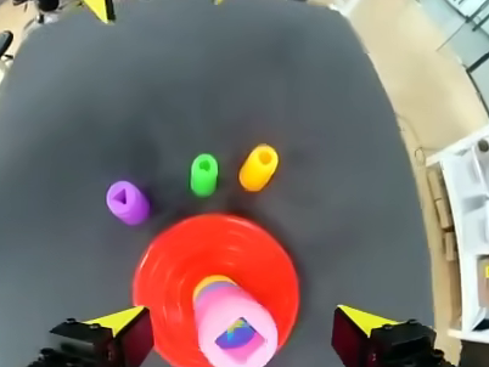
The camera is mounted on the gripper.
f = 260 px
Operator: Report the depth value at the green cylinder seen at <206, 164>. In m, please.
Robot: I'd estimate 0.24 metres.
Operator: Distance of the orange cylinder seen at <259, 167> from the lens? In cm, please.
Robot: Roughly 24 centimetres from the viewpoint.
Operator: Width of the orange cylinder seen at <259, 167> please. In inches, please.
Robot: The orange cylinder seen at <259, 167>: about 1 inch.
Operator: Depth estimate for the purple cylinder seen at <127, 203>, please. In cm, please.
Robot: Somewhere near 21 centimetres.
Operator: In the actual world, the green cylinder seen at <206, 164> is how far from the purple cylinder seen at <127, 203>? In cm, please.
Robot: Looks like 8 centimetres.
